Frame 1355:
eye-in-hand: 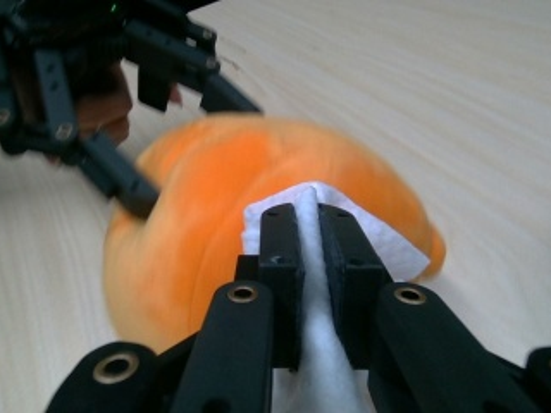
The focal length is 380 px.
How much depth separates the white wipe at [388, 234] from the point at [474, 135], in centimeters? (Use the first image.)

15.5

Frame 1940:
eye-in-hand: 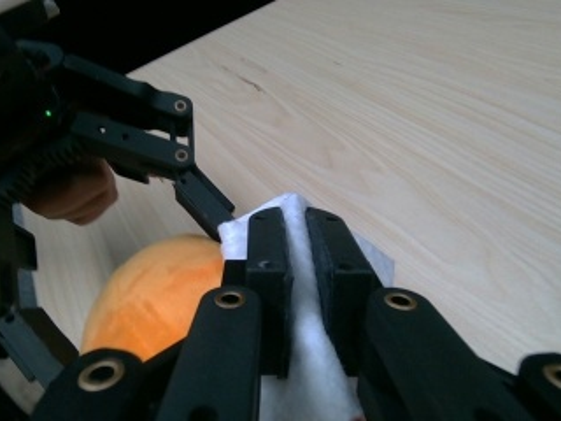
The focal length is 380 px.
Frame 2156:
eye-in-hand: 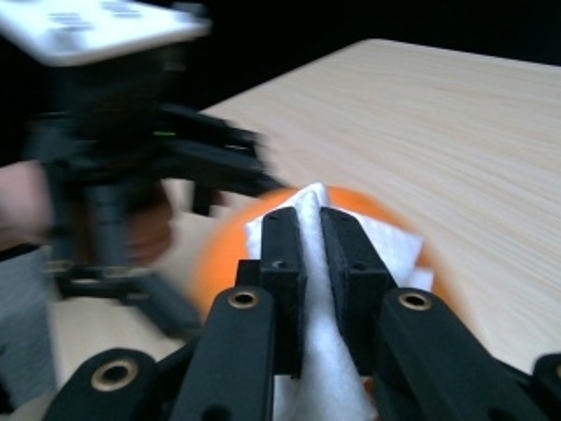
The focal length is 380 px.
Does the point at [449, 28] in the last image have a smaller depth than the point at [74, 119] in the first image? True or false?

False

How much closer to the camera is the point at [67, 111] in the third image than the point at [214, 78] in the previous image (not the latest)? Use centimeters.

27.7

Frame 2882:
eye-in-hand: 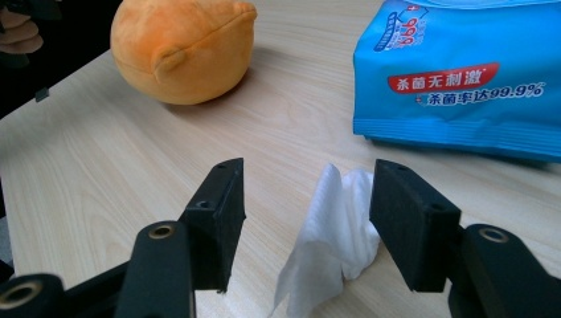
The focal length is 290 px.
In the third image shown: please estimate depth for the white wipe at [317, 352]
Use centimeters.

7.6

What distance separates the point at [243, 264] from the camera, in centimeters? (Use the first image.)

8.8

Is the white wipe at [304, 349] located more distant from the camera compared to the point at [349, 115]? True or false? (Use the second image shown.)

False

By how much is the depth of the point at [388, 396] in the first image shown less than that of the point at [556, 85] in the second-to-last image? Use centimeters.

36.3

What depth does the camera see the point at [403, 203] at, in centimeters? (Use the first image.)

14.9

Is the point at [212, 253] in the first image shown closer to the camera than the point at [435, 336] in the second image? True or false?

False

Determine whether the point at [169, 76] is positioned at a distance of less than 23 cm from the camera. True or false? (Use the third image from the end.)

False

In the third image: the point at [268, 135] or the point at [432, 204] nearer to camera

point at [432, 204]

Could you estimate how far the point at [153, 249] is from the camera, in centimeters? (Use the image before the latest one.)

21.5

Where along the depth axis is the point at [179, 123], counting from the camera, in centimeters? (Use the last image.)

29.4

